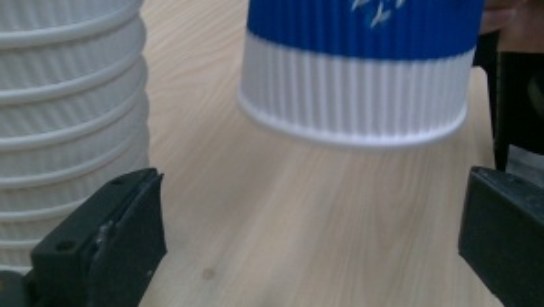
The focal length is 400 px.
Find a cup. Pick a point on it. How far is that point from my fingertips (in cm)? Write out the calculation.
Where the fingertips would meet: pixel (309, 187), depth ≈ 11.2 cm
Cup: pixel (364, 21), depth ≈ 9.2 cm
Ahead = object depth − fingertip depth = 9.2 − 11.2 = -2.0 cm
Right of the fingertips ≈ 1.1 cm
Down from the fingertips ≈ -4.0 cm
Distance = √(ahead² + right² + down²) = √((-2.0)² + 1.1² + (-4.0)²) = 4.6 cm
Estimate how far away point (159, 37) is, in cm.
35.8
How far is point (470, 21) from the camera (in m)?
0.099
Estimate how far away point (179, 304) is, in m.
0.176
